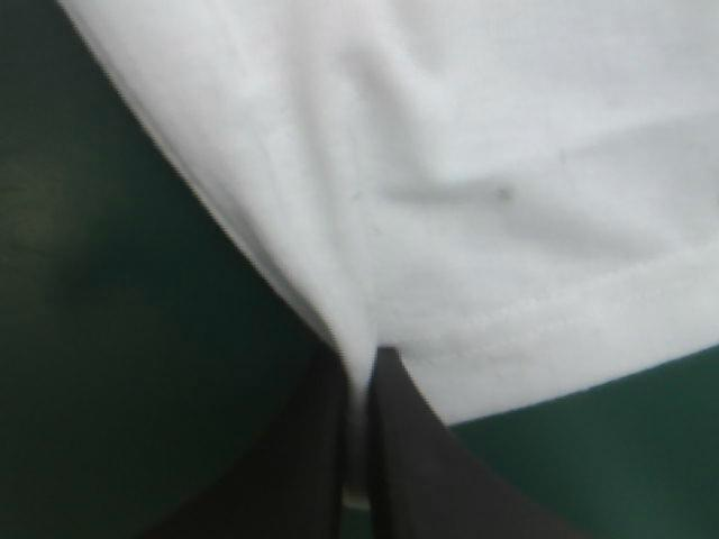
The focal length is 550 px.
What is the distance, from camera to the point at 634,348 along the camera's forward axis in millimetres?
121

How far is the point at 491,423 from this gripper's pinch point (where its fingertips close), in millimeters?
30

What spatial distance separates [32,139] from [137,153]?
1.6cm

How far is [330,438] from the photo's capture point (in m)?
0.083

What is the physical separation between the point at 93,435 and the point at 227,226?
0.050 meters

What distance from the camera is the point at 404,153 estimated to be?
10.5 centimetres

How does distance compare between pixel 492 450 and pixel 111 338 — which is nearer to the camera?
pixel 111 338

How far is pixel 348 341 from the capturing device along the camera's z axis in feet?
0.360

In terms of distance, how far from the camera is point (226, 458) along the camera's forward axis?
0.384 ft

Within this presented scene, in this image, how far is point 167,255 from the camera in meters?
0.099

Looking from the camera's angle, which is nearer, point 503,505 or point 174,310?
point 503,505

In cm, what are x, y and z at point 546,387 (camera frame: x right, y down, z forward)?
(4.1, 3.2, 12.1)

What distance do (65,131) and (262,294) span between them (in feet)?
0.140

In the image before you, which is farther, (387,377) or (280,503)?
(387,377)

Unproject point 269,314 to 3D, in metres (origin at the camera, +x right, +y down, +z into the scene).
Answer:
(-0.016, 0.014, 0.106)

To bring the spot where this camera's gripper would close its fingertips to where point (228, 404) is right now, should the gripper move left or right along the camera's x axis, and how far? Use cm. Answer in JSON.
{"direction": "left", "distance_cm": 2.7}

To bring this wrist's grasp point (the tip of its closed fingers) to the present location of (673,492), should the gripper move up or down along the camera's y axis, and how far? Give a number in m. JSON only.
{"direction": "down", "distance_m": 0.030}

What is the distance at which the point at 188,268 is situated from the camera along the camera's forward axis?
0.101 meters

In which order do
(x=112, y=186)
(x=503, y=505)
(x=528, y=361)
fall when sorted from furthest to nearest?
(x=528, y=361) > (x=112, y=186) > (x=503, y=505)

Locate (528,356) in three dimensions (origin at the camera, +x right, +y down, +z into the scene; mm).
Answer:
(37, 25, 119)

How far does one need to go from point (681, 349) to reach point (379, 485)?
75 mm

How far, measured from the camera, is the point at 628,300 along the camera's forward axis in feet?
0.399

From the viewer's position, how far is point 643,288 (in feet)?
0.400

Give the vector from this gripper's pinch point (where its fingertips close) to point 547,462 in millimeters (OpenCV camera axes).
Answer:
(43, 19, 8)

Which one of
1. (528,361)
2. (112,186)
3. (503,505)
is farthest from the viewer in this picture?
(528,361)
